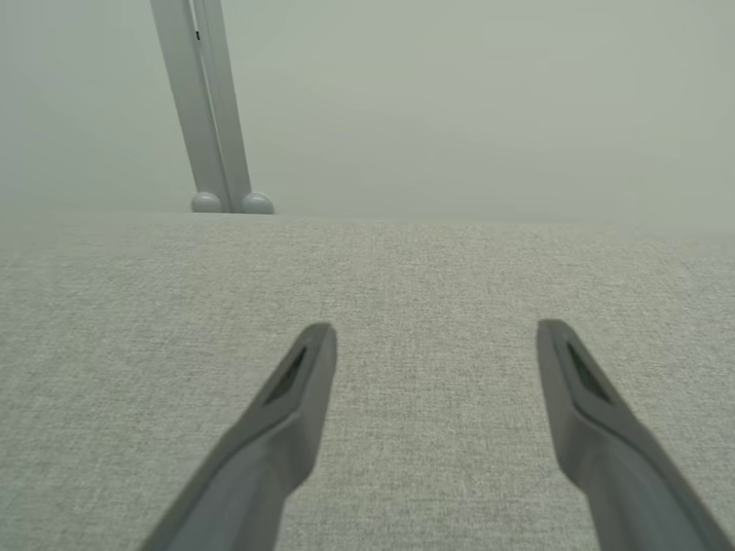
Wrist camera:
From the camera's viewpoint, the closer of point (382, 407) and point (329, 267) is point (382, 407).
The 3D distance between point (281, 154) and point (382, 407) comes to 0.500 m.
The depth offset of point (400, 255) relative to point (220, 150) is -0.339 m.
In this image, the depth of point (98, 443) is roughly 0.198 m.
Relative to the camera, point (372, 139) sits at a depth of 0.622 m.
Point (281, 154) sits 0.650 m from the camera.
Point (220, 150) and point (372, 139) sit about 0.193 m from each other.
